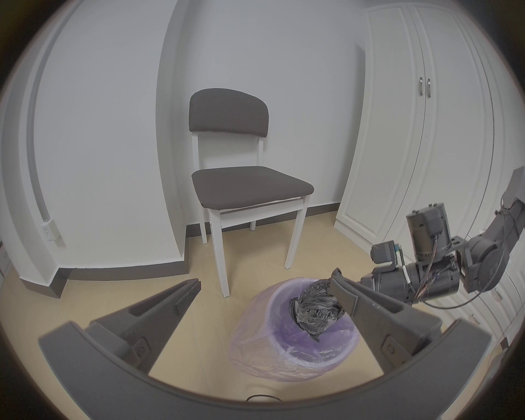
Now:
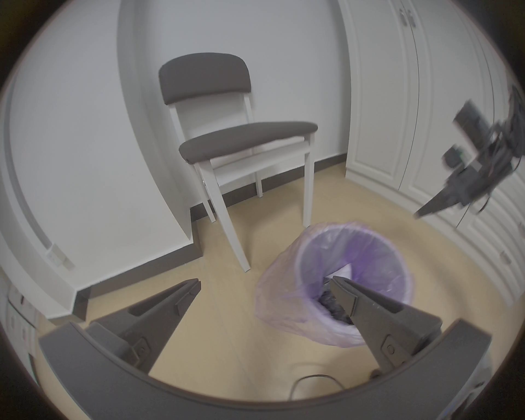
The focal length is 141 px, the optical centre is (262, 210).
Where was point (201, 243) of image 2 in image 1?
[189, 261]
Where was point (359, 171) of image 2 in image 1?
[346, 223]
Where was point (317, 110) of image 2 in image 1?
[321, 162]
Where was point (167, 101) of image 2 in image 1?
[191, 128]
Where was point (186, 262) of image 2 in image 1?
[172, 275]
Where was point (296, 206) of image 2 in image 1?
[282, 247]
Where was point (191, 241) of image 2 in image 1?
[182, 258]
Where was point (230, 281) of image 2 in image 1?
[210, 303]
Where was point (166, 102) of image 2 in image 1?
[190, 129]
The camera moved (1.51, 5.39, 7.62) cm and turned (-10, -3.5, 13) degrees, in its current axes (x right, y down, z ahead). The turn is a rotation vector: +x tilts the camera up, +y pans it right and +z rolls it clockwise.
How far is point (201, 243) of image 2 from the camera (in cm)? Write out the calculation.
Match in image 1: (189, 261)
Lens distortion: too large to triangulate
Depth ≈ 64.1 cm
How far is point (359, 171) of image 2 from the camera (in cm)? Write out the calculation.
Match in image 1: (346, 223)
Lens distortion: too large to triangulate
Depth ≈ 81.0 cm
